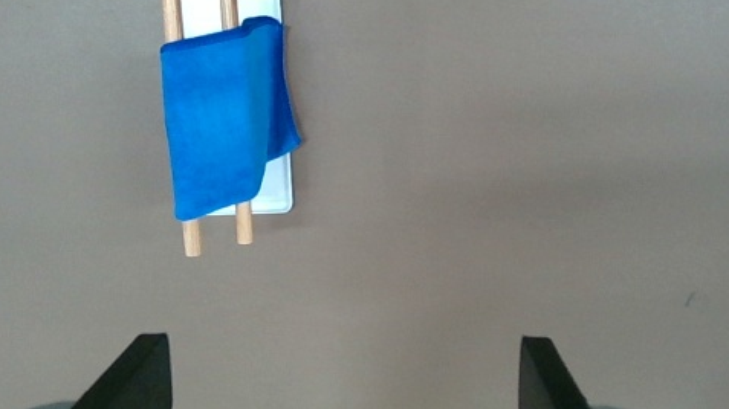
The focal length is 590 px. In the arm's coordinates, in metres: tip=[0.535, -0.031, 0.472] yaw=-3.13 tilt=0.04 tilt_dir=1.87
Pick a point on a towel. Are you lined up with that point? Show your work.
Towel: pixel (217, 119)
Spot straight below the gripper: (367, 149)
Error right in the picture ≈ -0.123 m
Error up in the picture ≈ 0.044 m
Picture right, in the arm's axes = (cos(yaw), sin(yaw)) = (cos(-3.13), sin(-3.13)) = (-1.000, -0.012)
Picture up, in the arm's axes = (-sin(yaw), cos(yaw)) = (0.012, -1.000)
Move = error right × picture right + error up × picture up = -0.123 × (-1.000, -0.012) + 0.044 × (0.012, -1.000) = (0.124, -0.043) m
Goal = tip + move = (0.535, -0.031) + (0.124, -0.043) = (0.659, -0.074) m
Distance to move = √(0.124² + (-0.043)²) = 0.131 m
Lined up (within 0.02 m)? 0.131 ≥ 0.02, so no
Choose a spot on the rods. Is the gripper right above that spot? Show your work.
Rods: pixel (191, 235)
Spot straight below the gripper: (367, 149)
Error right in the picture ≈ -0.152 m
Error up in the picture ≈ -0.055 m
Picture right, in the arm's axes = (cos(yaw), sin(yaw)) = (cos(-3.13), sin(-3.13)) = (-1.000, -0.012)
Picture up, in the arm's axes = (-sin(yaw), cos(yaw)) = (0.012, -1.000)
Move = error right × picture right + error up × picture up = -0.152 × (-1.000, -0.012) + (-0.055) × (0.012, -1.000) = (0.151, 0.057) m
Goal = tip + move = (0.535, -0.031) + (0.151, 0.057) = (0.686, 0.026) m
Distance to move = √(0.151² + 0.057²) = 0.161 m
Lined up (within 0.02 m)? 0.161 ≥ 0.02, so no
